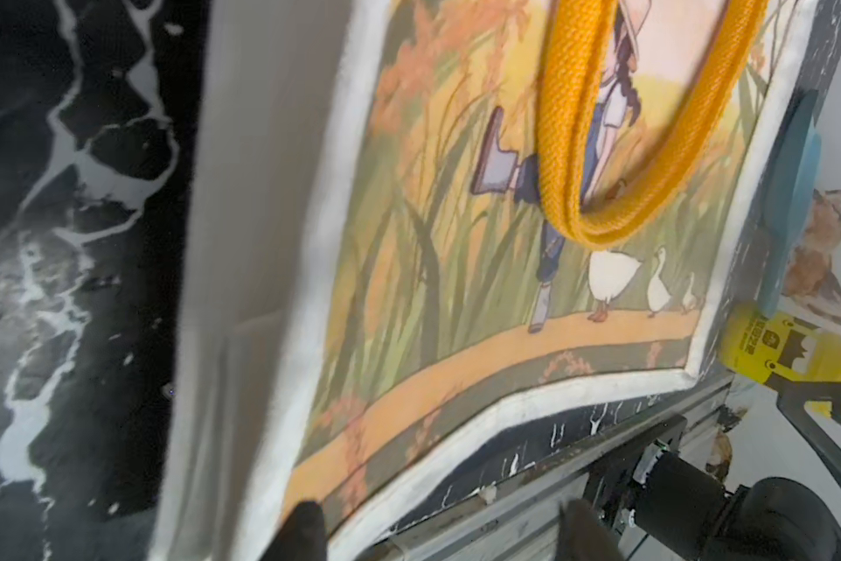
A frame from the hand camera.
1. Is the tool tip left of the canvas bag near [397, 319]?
No.
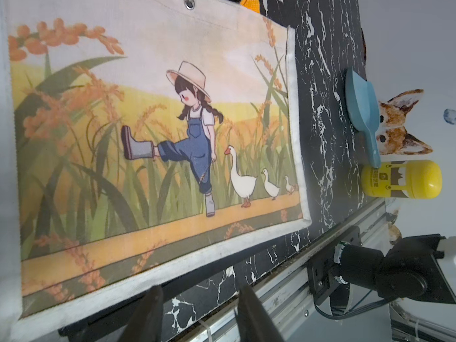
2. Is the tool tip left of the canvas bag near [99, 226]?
No.
